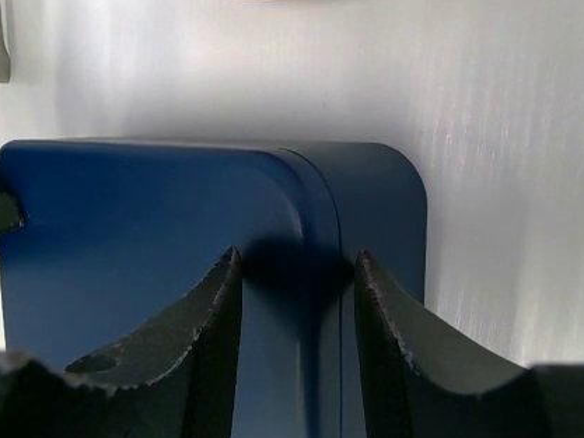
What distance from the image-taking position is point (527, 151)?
15.0cm

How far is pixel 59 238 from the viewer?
0.211 metres

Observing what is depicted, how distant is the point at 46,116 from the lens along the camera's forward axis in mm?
309

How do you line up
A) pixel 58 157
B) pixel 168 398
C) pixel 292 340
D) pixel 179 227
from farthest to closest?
pixel 58 157 > pixel 179 227 > pixel 292 340 > pixel 168 398

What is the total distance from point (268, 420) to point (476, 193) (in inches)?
3.49

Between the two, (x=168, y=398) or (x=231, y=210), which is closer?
(x=168, y=398)

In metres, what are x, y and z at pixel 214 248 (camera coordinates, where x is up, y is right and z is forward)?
(-0.008, -0.022, 0.158)

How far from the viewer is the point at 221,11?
21.5 centimetres

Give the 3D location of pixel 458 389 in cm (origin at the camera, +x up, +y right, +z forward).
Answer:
(-1.9, 1.8, 6.0)

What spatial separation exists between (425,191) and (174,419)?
124mm

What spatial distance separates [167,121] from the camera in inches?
9.63

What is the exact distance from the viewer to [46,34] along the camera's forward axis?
0.974ft

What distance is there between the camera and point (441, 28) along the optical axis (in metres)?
0.159

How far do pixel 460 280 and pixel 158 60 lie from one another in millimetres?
160

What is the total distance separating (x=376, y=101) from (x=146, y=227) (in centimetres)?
8.4

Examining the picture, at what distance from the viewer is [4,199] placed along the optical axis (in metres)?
0.229

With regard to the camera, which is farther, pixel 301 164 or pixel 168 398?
pixel 301 164

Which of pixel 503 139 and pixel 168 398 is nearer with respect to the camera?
pixel 168 398

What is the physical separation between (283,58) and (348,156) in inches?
2.30

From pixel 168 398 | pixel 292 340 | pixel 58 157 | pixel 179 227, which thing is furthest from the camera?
pixel 58 157

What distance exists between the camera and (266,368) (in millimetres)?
150

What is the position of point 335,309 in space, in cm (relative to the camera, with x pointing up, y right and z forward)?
(-2.4, 1.1, 14.5)

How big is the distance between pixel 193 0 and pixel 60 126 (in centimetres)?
12.3
